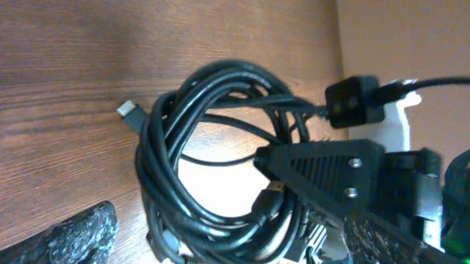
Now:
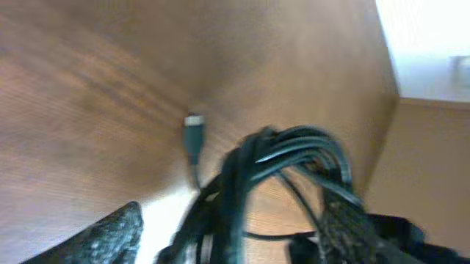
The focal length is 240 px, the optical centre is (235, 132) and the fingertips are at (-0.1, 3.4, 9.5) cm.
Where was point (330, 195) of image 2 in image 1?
[270, 107]
